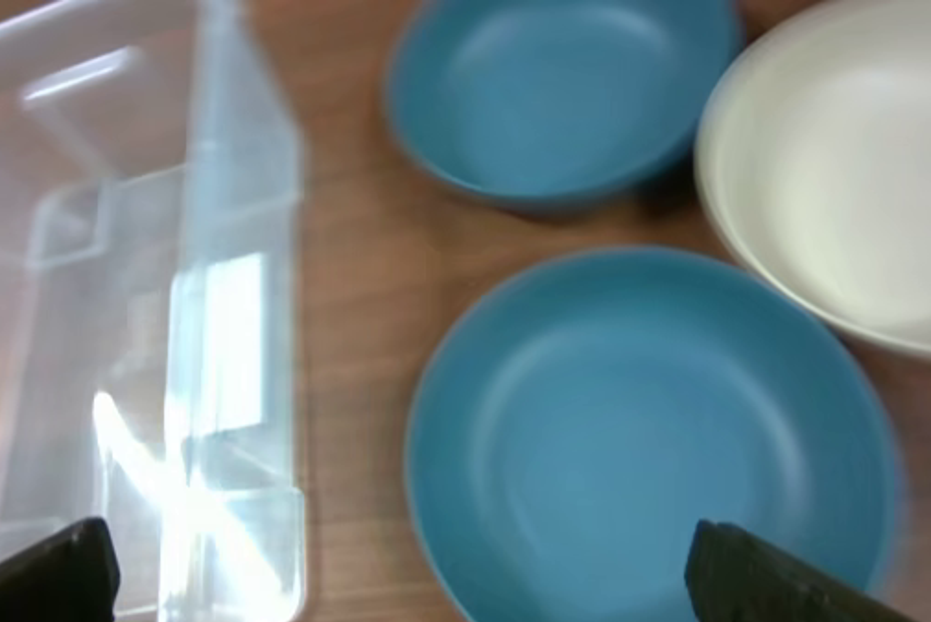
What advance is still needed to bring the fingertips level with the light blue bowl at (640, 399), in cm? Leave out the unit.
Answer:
20.1
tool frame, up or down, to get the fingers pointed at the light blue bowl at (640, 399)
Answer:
down
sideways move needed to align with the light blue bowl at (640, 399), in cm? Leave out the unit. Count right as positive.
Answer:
11.7
